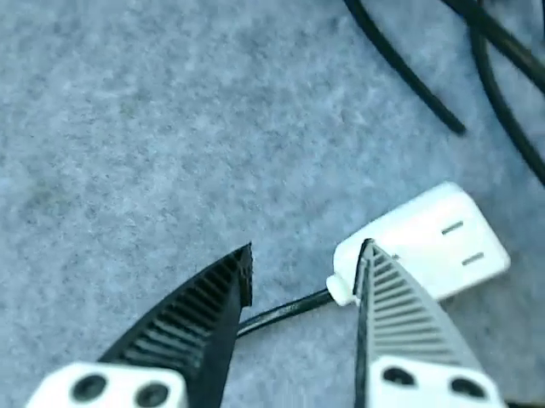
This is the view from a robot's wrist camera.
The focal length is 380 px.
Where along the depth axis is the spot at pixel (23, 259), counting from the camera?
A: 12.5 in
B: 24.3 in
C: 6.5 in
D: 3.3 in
C

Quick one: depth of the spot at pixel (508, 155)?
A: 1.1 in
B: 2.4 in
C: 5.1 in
C

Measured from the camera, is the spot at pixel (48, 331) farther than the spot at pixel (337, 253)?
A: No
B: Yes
B

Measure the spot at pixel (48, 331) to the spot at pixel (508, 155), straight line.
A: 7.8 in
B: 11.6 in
A

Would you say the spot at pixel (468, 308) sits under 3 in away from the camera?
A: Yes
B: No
B

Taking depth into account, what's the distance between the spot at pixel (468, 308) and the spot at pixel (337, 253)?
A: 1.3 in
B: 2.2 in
B

